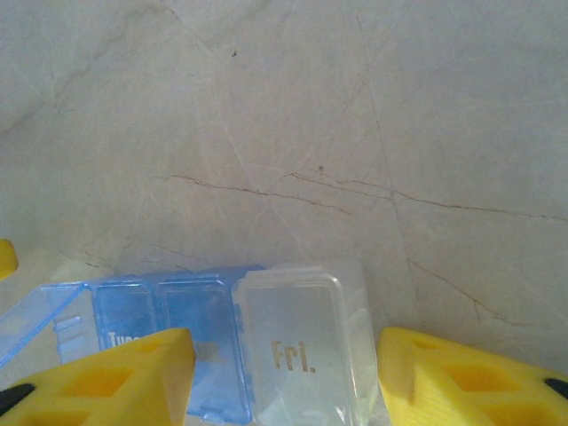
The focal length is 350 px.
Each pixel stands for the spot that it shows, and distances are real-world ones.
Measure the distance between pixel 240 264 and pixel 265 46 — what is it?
0.219ft

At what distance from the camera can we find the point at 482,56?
77 mm

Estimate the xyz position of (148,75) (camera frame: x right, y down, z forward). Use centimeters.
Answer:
(-4.7, -5.0, 12.4)

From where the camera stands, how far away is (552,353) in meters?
0.08

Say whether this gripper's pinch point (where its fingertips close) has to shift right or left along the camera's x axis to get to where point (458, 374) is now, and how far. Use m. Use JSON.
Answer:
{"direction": "right", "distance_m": 0.035}

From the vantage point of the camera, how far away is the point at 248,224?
110mm

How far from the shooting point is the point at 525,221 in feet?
0.25

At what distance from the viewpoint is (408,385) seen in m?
0.07

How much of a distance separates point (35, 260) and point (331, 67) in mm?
166

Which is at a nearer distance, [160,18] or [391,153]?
[391,153]

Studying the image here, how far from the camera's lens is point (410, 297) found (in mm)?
89

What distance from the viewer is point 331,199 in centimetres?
9.7

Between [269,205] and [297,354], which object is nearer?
[297,354]

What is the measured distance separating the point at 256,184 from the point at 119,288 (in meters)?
0.05

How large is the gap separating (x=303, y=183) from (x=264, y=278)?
31 mm

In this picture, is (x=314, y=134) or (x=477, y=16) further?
(x=314, y=134)

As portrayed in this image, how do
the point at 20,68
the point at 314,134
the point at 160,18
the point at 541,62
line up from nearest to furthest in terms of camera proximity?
the point at 541,62 → the point at 314,134 → the point at 160,18 → the point at 20,68

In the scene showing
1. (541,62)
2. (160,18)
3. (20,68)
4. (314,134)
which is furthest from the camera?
(20,68)

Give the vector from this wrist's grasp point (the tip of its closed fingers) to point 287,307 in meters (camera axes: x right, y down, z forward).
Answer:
(0.000, -0.014, -0.014)

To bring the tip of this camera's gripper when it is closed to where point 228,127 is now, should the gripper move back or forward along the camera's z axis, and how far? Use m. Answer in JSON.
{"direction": "forward", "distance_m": 0.018}

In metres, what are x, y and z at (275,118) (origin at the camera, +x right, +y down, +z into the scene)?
(-0.001, -0.028, 0.103)

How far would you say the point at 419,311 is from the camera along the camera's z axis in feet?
0.29

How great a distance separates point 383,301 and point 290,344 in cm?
3.0

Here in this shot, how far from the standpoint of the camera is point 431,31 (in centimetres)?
8.2

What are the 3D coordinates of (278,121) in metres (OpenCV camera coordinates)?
(0.000, -0.027, 0.102)

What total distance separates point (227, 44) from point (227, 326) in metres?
0.08

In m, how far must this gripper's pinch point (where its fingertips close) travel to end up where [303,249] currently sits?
0.03
